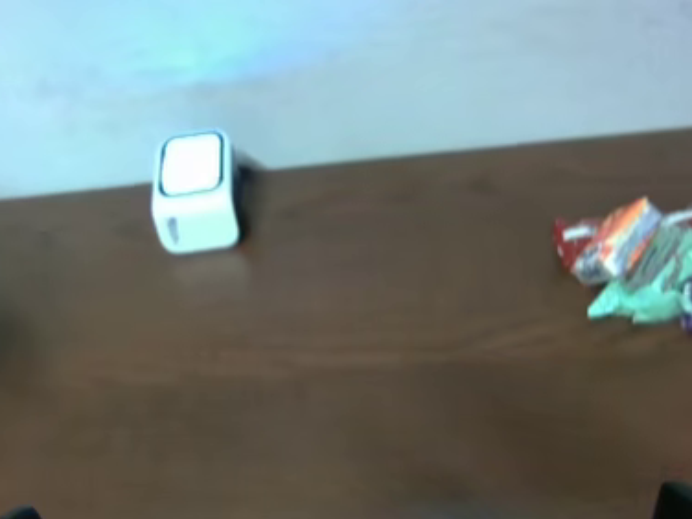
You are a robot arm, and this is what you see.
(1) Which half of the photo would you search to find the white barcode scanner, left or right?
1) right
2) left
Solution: 2
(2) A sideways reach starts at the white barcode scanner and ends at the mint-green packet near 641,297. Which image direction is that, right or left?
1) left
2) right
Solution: 2
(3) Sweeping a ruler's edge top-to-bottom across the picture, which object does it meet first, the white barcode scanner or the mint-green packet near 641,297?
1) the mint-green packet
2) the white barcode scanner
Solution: 2
